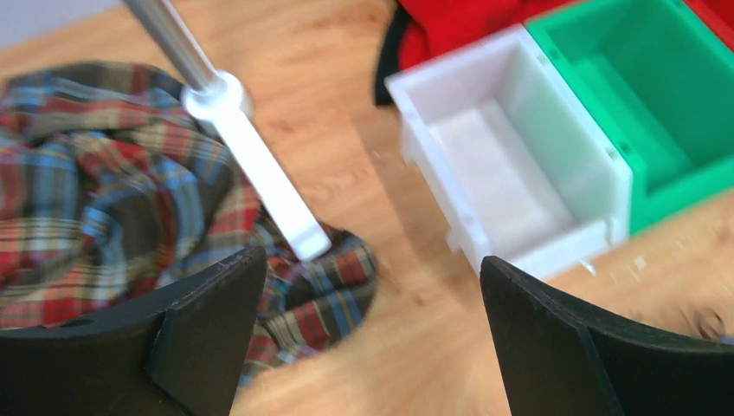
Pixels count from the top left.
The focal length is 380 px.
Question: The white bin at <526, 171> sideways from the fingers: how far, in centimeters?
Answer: Right: 13.7 centimeters.

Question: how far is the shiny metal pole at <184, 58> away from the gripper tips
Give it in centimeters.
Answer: 25.2 centimeters.

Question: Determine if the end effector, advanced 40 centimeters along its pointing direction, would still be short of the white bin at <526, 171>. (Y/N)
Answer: N.

